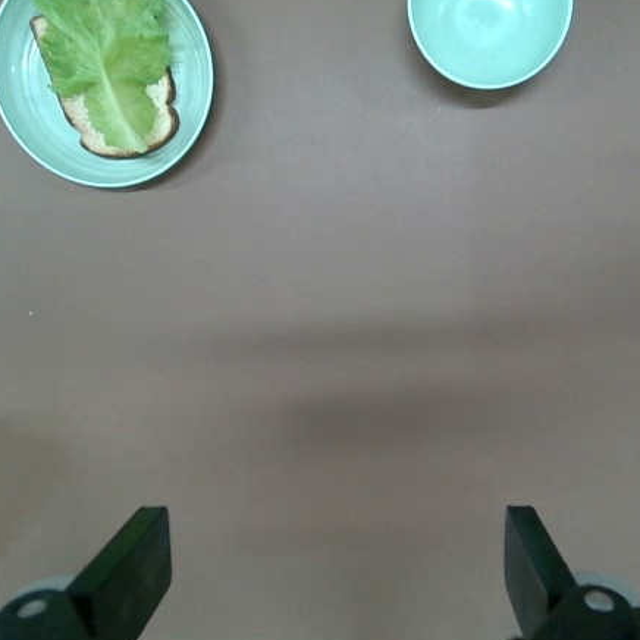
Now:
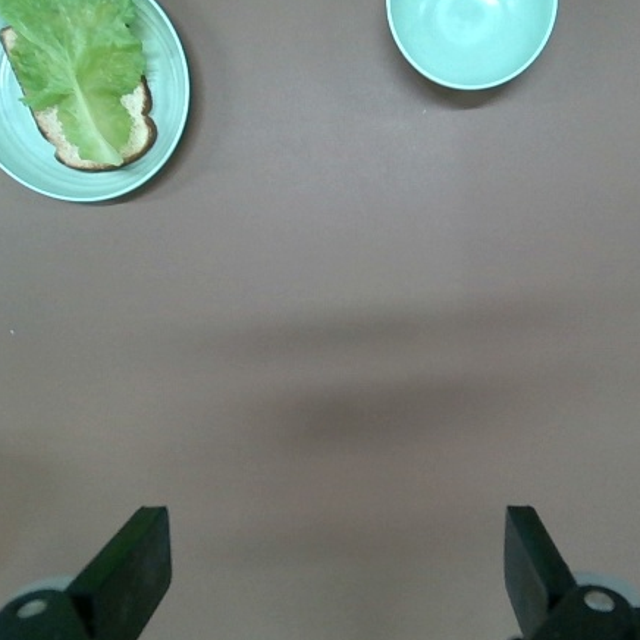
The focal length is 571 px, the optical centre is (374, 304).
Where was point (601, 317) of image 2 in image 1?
[605, 315]
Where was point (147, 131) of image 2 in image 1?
[170, 120]
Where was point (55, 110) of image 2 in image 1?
[81, 98]
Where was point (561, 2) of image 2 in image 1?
[576, 5]
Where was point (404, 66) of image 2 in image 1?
[422, 65]
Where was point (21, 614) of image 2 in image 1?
on the gripper
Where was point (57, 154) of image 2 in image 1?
[82, 141]
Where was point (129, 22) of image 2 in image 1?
[157, 15]
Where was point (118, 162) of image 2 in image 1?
[142, 149]
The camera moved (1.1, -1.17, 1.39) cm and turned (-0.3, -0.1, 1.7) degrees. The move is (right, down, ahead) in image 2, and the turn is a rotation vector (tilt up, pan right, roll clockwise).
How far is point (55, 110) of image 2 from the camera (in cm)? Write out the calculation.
In image 1: (81, 98)
Lens distortion: small
With the camera's turn undone = (81, 98) rotated by (0.3, 0.1, -1.7) degrees = (76, 104)
Shift in x = 76 - 55 = 21 px
Pixels from centre = 76 - 374 = -298 px
Depth = (focal length * move right - pixels from centre * move ahead) / shift = (571 * 1.1 - (-298) * 1.39) / 21 = (628.1 - (-414.22)) / 21 = 1042.32 / 21 = 49.6 cm
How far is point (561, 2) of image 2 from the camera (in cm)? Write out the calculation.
In image 1: (576, 5)
Lens distortion: small
With the camera's turn undone = (576, 5) rotated by (0.3, 0.1, -1.7) degrees = (569, -5)
Shift in x = 569 - 561 = 8 px, too small to triangulate
Depth by eye ~ 48.9 cm
